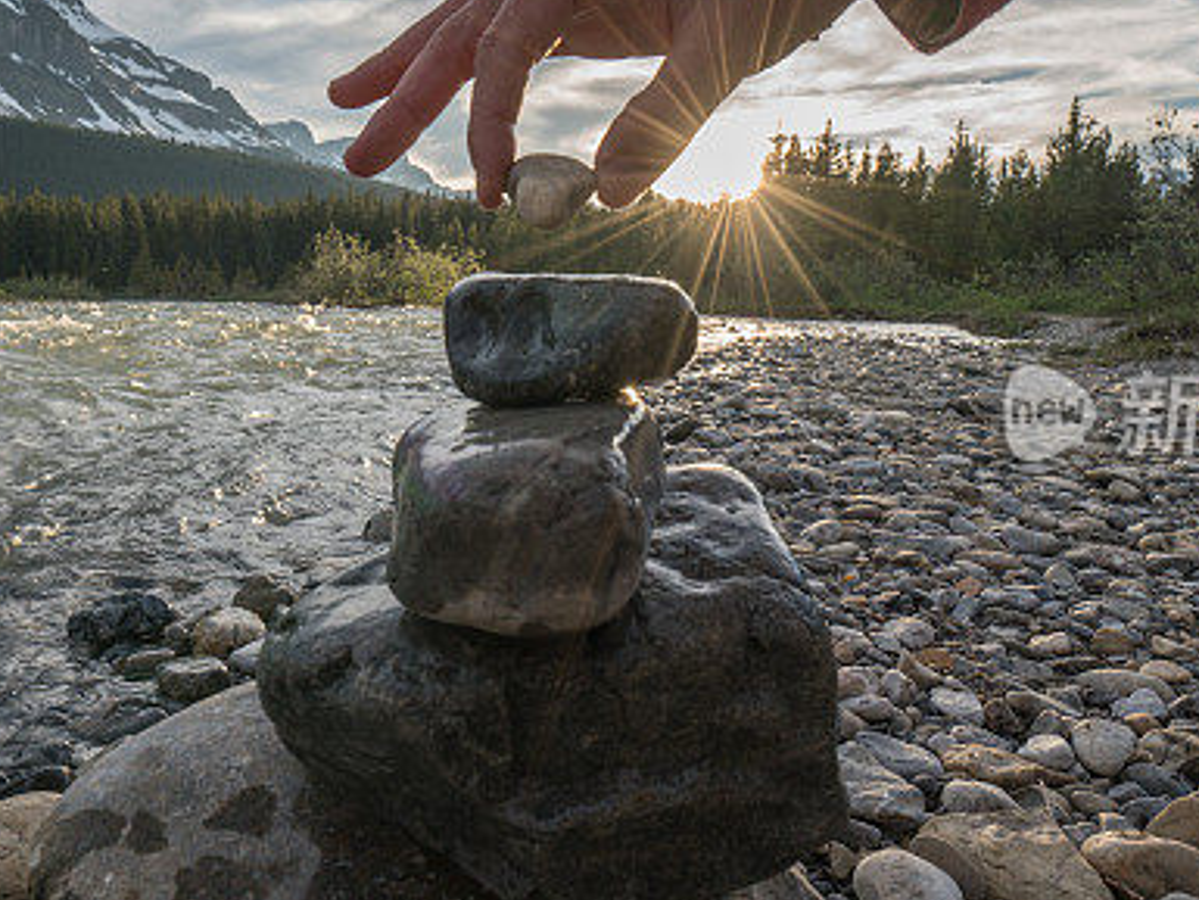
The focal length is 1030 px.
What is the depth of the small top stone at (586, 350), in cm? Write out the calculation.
Opposite edges: (443, 340), (698, 340)
Physical size ~ 9.5 cm
Size in the image = 698 - 443 = 255 px
Distance = focal length * physical size / size in the image = 1030 * 9.5 / 255 = 38.4 cm
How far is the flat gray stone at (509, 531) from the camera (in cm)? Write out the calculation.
Opposite edges: (390, 512), (658, 512)
Physical size ~ 7.5 cm
Size in the image = 658 - 390 = 268 px
Distance = focal length * physical size / size in the image = 1030 * 7.5 / 268 = 28.8 cm
